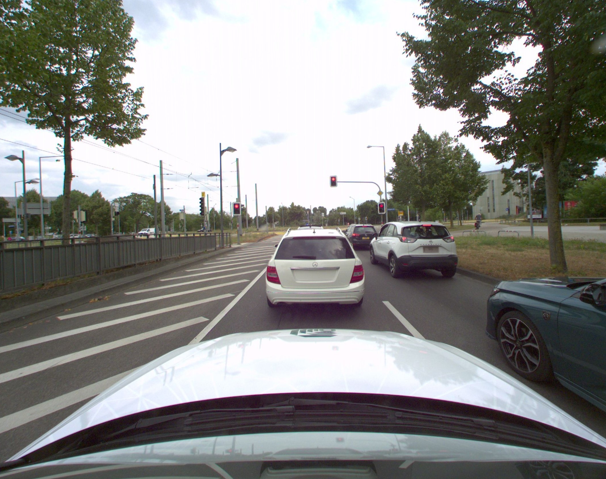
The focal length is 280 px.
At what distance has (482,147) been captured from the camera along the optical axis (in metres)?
8.11

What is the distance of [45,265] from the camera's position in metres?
5.73

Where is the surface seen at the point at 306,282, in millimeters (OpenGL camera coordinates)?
(66, -648, -4353)

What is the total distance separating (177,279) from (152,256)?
2.02m

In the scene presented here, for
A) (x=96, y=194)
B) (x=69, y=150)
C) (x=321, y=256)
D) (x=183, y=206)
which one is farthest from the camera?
(x=96, y=194)

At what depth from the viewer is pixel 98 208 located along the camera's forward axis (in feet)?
231

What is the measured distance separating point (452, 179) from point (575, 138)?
3067 cm

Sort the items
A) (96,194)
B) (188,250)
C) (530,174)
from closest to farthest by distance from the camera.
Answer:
1. (188,250)
2. (530,174)
3. (96,194)

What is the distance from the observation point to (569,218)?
39.4m

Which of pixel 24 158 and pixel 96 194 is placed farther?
pixel 96 194

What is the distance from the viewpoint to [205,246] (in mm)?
14141

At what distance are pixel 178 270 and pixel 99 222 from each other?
75766 millimetres

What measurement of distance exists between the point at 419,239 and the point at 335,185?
17.3 meters

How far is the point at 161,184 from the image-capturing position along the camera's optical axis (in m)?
30.0

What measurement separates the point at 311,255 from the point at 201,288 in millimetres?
3654

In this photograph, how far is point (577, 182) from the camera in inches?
1703

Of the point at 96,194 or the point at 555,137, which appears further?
the point at 96,194

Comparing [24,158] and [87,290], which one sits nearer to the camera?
[87,290]

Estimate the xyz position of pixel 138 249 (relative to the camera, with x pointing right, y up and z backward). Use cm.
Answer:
(-505, -29, -873)

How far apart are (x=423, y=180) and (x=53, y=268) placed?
31600mm

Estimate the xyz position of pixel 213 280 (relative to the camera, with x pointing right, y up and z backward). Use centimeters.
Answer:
(-249, -111, -791)

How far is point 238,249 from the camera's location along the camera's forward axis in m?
17.2

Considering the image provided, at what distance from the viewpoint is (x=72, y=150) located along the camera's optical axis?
268 inches
